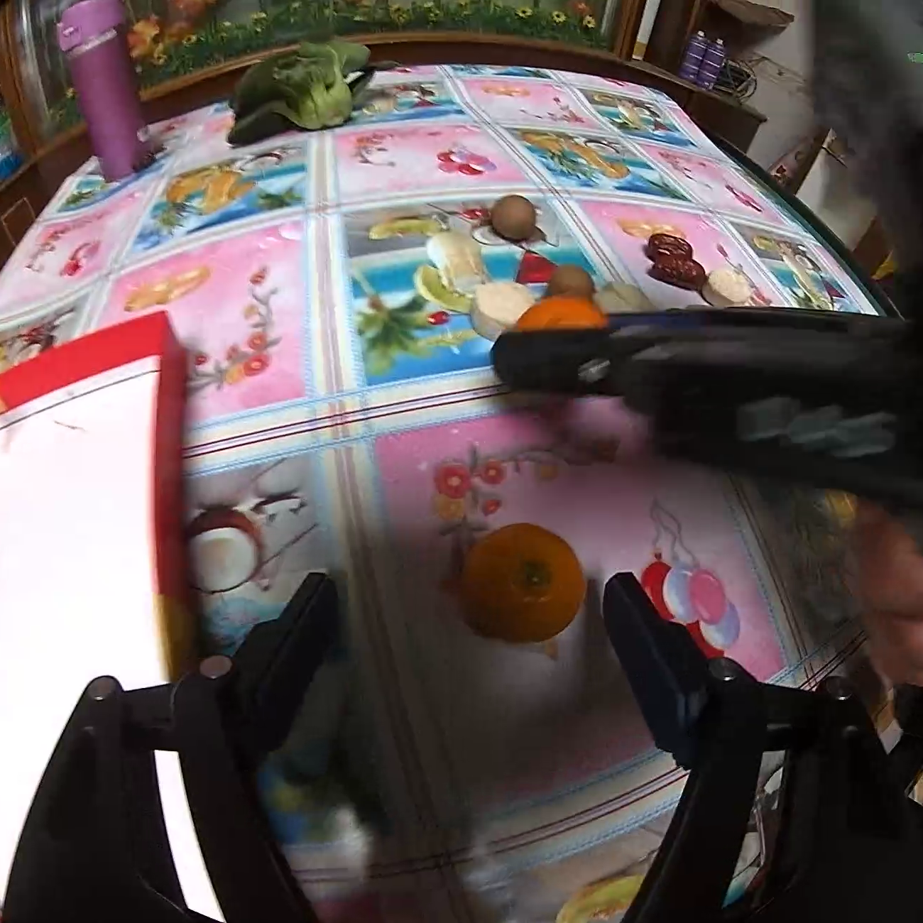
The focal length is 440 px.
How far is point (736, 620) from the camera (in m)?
0.122
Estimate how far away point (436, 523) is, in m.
0.131
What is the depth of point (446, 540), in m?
0.129
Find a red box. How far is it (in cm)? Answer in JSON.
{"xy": [165, 441], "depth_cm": 11.4}
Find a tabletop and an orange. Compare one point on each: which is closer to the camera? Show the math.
Tabletop: pixel (544, 455), depth ≈ 14.5 cm
Orange: pixel (521, 583), depth ≈ 9.9 cm
Comparison: 9.9 < 14.5
Answer: orange
